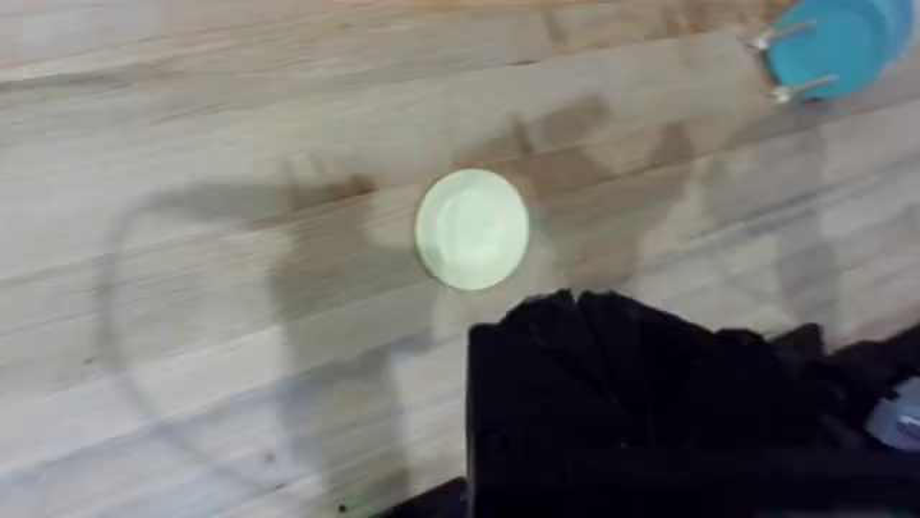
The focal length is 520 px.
Edge to edge, how wide is the cream-yellow plate at (470, 217)? (in centimeters) Format: JSON
Answer:
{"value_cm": 11.4}
